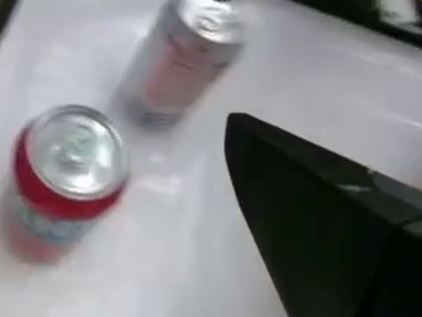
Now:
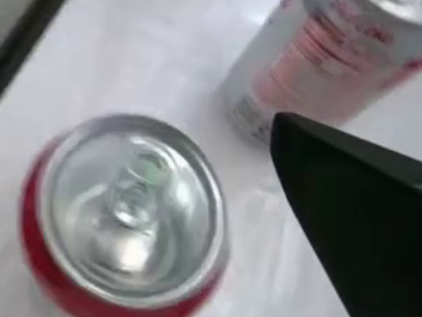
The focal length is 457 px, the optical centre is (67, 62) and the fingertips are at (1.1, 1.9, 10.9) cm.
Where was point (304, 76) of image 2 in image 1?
[167, 77]
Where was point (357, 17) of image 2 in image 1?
[190, 41]
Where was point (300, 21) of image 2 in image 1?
[161, 44]
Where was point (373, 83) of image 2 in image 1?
[204, 78]
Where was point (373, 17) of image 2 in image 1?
[198, 40]
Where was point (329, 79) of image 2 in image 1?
[180, 77]
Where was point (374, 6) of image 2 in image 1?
[198, 34]
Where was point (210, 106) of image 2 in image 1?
[113, 98]
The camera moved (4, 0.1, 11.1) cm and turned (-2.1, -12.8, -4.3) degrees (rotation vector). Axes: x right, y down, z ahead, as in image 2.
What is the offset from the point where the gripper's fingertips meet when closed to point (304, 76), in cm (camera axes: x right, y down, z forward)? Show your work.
Same point in image 1: (167, 77)
Lens distortion: small
With the camera's turn undone = (167, 77) rotated by (2.1, 12.8, 4.3) degrees = (280, 73)
Disparity in x = 280 - 304 = -24 px
Pixels from centre = 280 - 67 = 213 px
Depth = (focal length * move right - pixels from centre * move ahead) / disparity = (457 * 4 - 213 * 11.1) / (-24) = (1828 - 2364.3) / (-24) = -536.3 / (-24) = 22.3 cm
Right of the camera = (x - centre x) * depth / focal length = (304 - 67) * 22.3 / 457 = 11.6 cm
Down from the camera = (y - centre y) * depth / focal length = (76 - 62) * 22.3 / 457 = 0.7 cm
Offset = (right, down, depth) - fingertips = (11.6, 0.7, 22.3) - (1.1, 1.9, 10.9) = (10.5, -1.2, 11.4) cm
Between the fingers? no
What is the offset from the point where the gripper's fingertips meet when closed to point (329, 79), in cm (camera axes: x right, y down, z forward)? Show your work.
Same point in image 1: (180, 77)
Lens distortion: small, but there's too little parallax to triangulate reliably
Depth ~ 20.3 cm
Right of the camera ~ 11.8 cm
Down from the camera ~ 0.8 cm
Offset = (right, down, depth) - fingertips = (11.8, 0.8, 20.3) - (1.1, 1.9, 10.9) = (10.7, -1.1, 9.4) cm
Between the fingers? no
